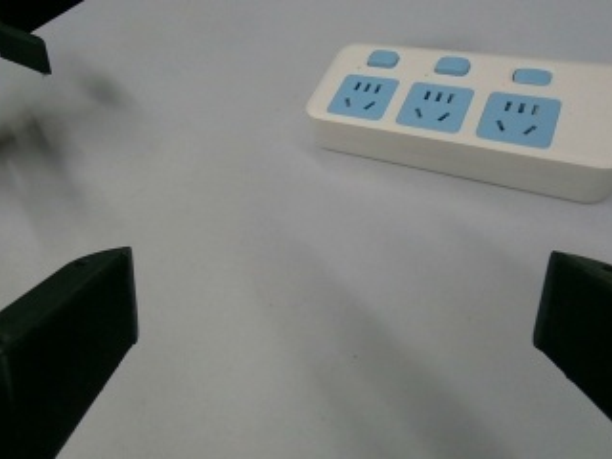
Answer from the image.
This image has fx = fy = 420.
<question>I want to know how far pixel (115, 291) is from the camera.</question>
<answer>8.2 cm</answer>
<question>Locate the strip with one point.</question>
<answer>(477, 117)</answer>
